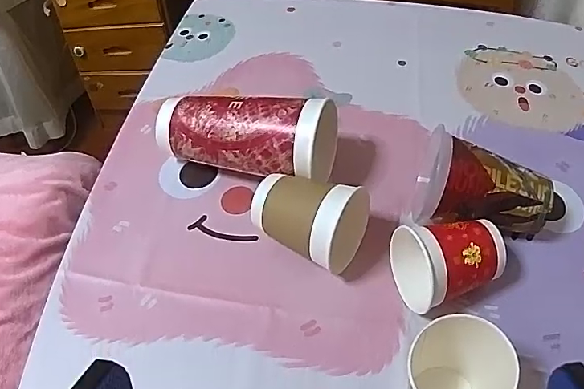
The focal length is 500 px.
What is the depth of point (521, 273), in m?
0.467
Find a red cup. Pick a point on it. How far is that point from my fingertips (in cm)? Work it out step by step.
Where the fingertips would meet: pixel (344, 348), depth ~ 13.1 cm
Red cup: pixel (249, 135), depth ~ 45.5 cm
Ahead = object depth - fingertip depth = 45.5 - 13.1 = 32.4 cm
Right of the fingertips ~ -9.0 cm
Down from the fingertips ~ -11.3 cm
Distance = sqrt(ahead**2 + right**2 + down**2) = sqrt(32.4**2 + (-9.0)**2 + (-11.3)**2) = 35.5 cm
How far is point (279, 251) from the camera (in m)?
0.468
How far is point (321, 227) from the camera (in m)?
0.405
